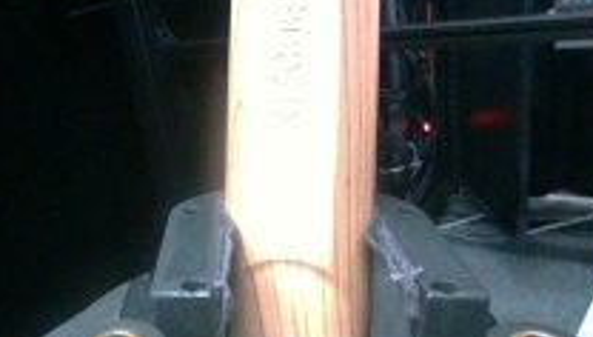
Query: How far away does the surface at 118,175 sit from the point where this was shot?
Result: 1.430 meters
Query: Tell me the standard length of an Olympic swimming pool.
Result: 50 metres
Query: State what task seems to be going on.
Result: The gripper seems to be holding or picking up the object between its jaws.
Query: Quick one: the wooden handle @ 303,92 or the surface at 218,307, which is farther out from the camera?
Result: the wooden handle @ 303,92
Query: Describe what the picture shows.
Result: A close-up of a light brown wooden piece with embossed marks between two dark gripper jaws, with a dim background containing a small red light.
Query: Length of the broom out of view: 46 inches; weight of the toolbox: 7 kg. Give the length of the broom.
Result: The broom is 46 inches long.
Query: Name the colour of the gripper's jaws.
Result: Dark grey or black
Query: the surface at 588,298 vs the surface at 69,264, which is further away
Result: the surface at 588,298
